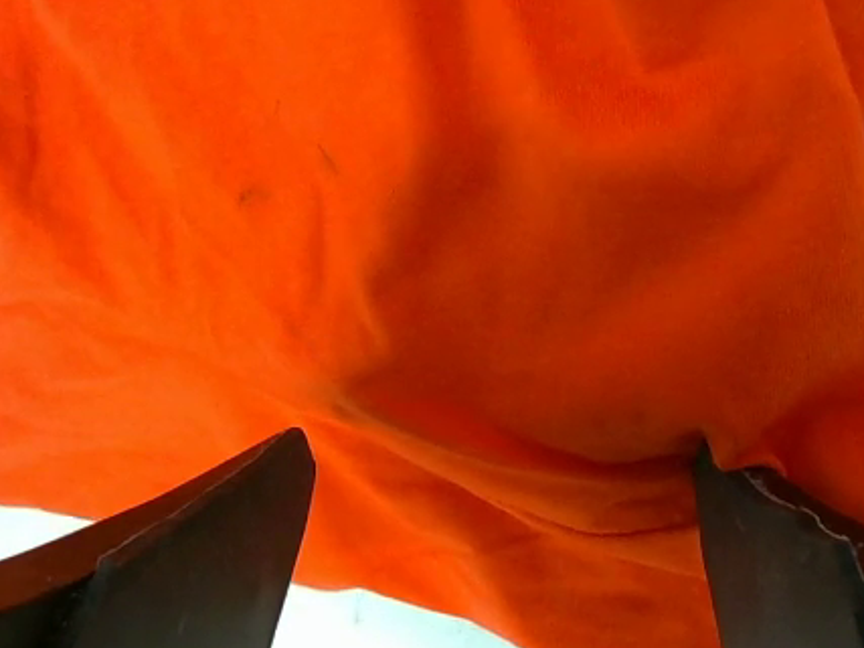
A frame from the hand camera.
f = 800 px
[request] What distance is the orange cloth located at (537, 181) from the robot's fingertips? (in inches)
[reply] 2.0 inches
